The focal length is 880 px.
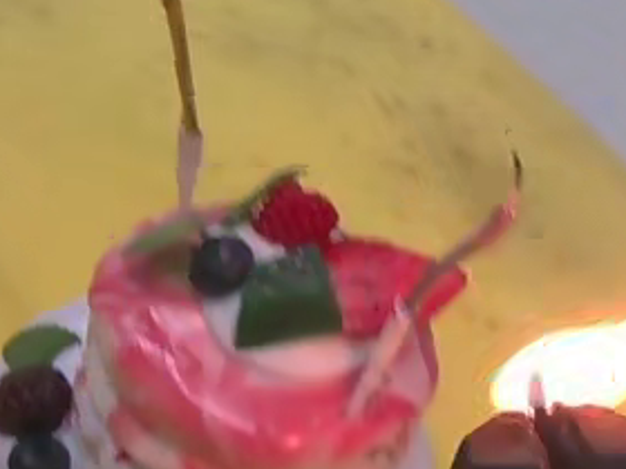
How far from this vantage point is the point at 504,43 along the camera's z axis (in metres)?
0.488

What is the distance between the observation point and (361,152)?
1.255ft

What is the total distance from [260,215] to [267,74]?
0.211 m

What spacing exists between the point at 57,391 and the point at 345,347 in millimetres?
81

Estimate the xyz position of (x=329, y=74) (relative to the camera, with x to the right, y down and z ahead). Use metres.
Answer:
(0.009, -0.073, 0.422)

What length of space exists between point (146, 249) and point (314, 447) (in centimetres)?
6.0

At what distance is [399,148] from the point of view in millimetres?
393

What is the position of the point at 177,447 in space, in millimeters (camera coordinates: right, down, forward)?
(-29, 47, 194)

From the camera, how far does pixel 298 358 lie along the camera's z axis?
19.2 cm

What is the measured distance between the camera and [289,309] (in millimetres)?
190

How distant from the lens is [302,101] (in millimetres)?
399

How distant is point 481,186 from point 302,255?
209 mm

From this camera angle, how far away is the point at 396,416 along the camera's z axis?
0.647 feet

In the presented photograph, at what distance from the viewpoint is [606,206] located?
400 mm

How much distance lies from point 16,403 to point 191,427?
0.061 metres

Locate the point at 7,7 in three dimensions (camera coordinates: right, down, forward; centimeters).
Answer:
(-11.9, -8.9, 38.6)

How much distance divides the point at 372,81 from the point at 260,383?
26.1cm

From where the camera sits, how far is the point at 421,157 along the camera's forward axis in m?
0.392
